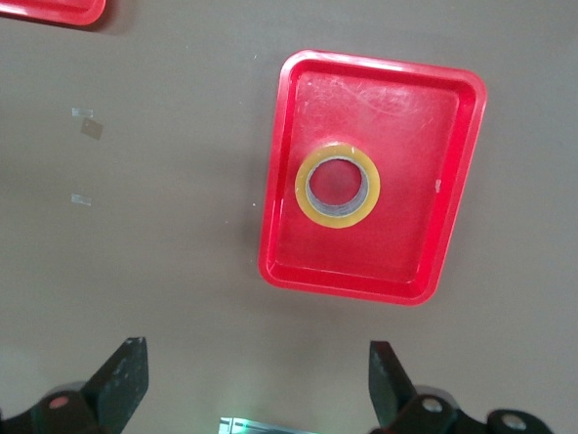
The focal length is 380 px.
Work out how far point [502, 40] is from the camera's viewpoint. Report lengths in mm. 475 mm
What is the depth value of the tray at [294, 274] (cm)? 57.3 cm
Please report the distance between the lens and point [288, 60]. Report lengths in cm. 47.0 cm
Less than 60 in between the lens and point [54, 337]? Yes
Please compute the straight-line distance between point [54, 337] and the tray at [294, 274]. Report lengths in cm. 44.3 cm
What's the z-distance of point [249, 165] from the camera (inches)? 21.4 in
